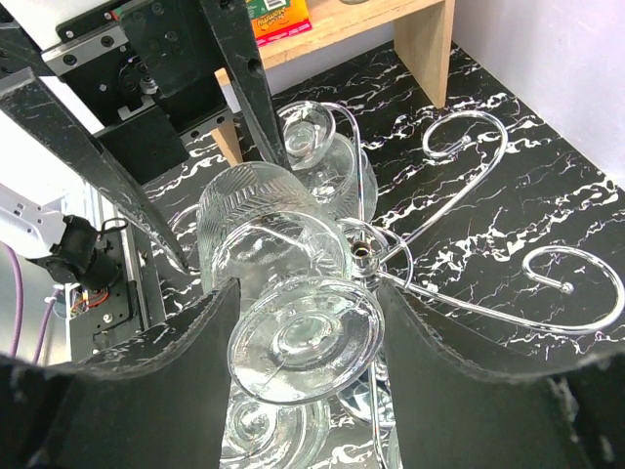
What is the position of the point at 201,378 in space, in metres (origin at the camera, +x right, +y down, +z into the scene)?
(-0.028, 0.034, 0.092)

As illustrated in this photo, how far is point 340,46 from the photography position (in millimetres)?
796

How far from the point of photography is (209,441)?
0.324 feet

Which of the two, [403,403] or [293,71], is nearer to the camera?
[403,403]

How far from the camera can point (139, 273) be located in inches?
26.19

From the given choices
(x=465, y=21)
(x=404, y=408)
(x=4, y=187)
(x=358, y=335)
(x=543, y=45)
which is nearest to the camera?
(x=404, y=408)

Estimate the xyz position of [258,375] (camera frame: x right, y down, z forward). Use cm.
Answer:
(-2.0, 4.8, 13.3)

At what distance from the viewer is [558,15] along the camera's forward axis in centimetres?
51.9

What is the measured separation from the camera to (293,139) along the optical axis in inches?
10.68

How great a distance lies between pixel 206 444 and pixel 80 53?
7.34 inches

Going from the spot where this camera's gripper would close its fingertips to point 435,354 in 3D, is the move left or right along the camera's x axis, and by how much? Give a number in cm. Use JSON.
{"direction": "right", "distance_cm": 2.7}

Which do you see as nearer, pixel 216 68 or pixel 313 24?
pixel 216 68

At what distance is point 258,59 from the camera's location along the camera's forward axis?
0.668 ft

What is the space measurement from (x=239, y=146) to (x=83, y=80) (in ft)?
1.891

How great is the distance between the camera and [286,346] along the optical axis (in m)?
0.135

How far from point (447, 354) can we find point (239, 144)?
29.22 inches

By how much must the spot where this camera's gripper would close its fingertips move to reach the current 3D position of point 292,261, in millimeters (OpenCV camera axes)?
(-9, -10, 18)

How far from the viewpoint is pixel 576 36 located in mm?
509

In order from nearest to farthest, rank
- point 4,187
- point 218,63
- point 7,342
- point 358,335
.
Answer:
point 358,335
point 218,63
point 4,187
point 7,342

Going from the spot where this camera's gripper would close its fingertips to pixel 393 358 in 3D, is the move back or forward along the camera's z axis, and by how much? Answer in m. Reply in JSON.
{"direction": "back", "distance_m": 0.028}

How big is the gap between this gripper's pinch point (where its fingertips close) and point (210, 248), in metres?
0.060

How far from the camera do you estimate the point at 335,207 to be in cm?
29.2

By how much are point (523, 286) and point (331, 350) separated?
47.1cm

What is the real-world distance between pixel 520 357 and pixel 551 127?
0.691 m

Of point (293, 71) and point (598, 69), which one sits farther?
point (293, 71)

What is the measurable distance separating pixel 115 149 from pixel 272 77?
2.089ft

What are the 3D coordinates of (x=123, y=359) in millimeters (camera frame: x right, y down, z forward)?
(-37, 23, 73)
